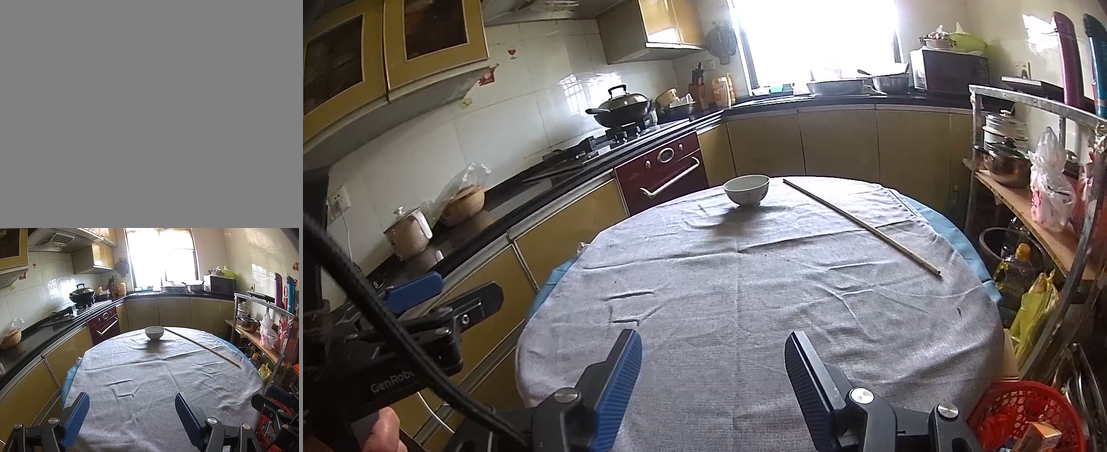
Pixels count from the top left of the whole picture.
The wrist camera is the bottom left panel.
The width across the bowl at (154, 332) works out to 0.106 meters.
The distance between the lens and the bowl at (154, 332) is 0.754 meters.
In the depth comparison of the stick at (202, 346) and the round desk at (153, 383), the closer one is the round desk.
